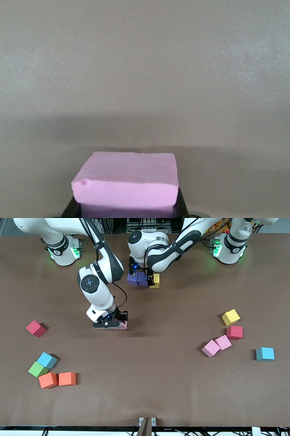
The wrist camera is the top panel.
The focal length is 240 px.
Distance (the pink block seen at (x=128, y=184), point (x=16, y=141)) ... 20 centimeters
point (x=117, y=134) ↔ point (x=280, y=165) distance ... 17 centimeters
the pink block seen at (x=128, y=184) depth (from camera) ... 13 centimeters
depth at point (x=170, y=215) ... 13 centimeters
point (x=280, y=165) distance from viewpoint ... 23 centimeters
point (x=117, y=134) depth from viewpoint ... 26 centimeters
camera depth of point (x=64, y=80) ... 26 centimeters
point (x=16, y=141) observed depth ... 27 centimeters
